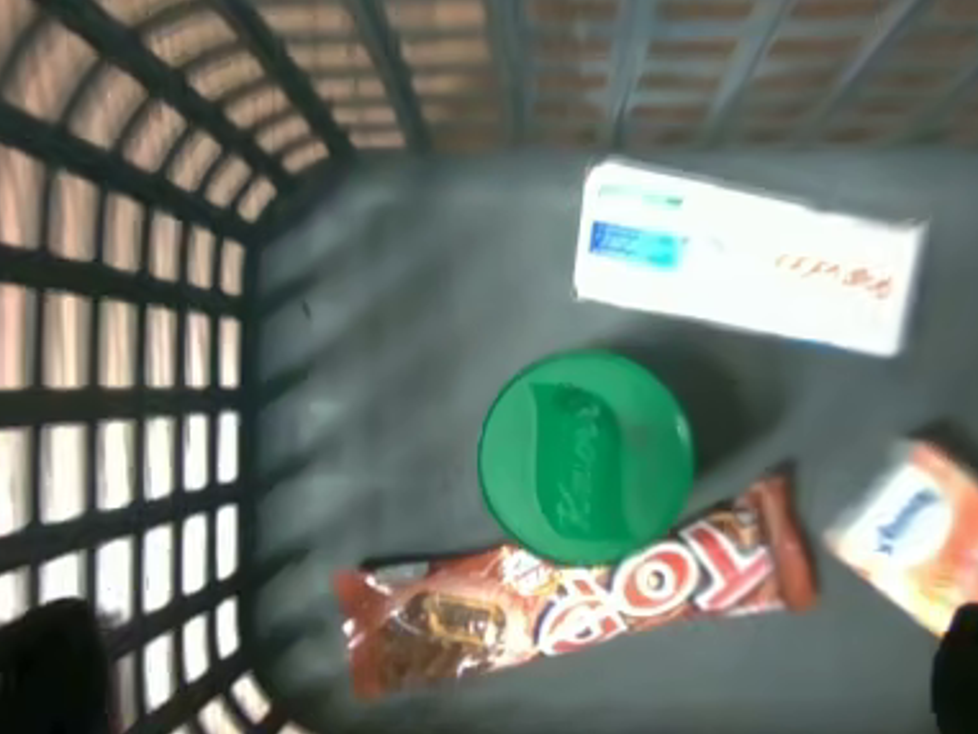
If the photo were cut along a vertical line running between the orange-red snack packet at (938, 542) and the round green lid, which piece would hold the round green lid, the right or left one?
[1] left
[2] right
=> [1] left
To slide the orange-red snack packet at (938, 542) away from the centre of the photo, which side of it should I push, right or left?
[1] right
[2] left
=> [2] left
